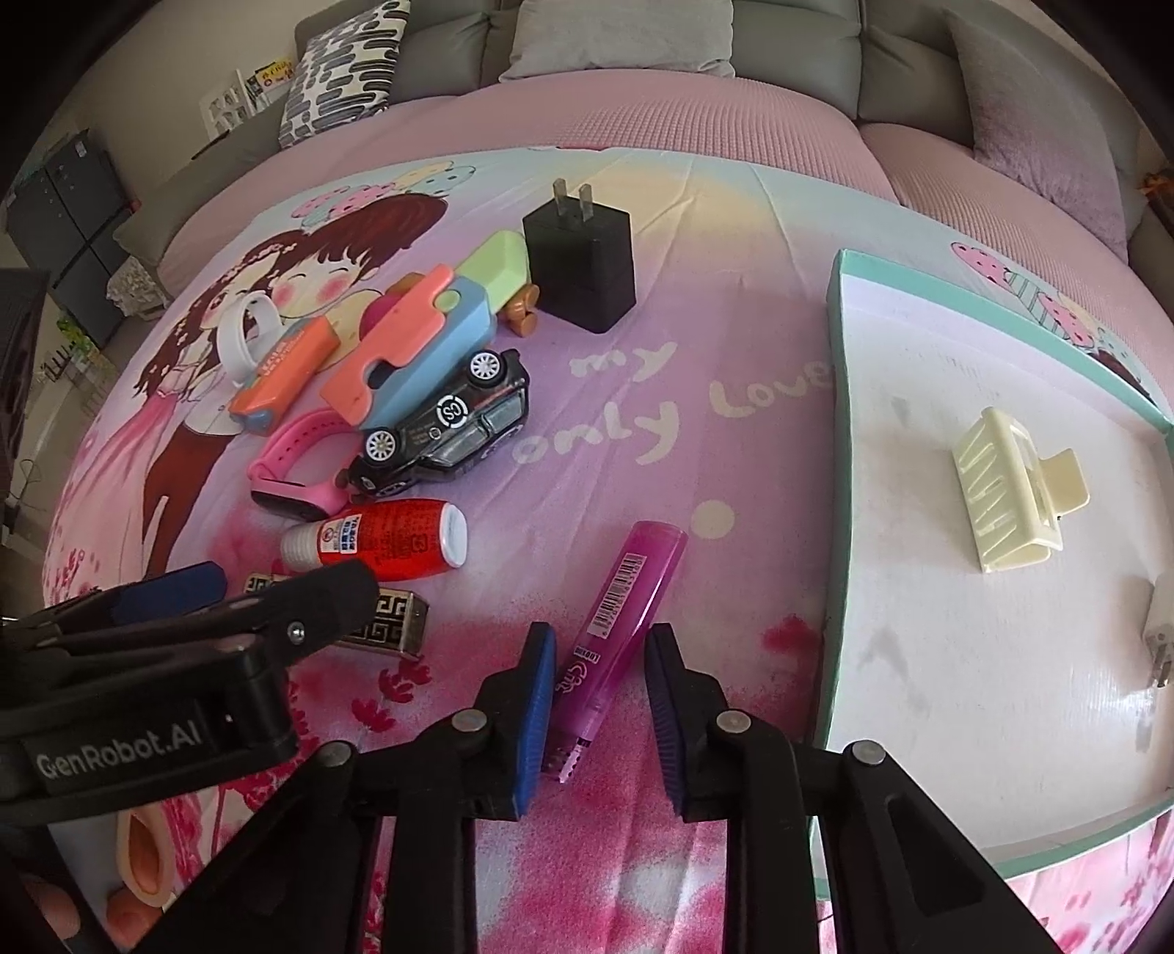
Prompt: The camera defines the axes x right, y down, z forward. What's the position of the purple tube relative to it in mm?
Response: (8, 21, 121)

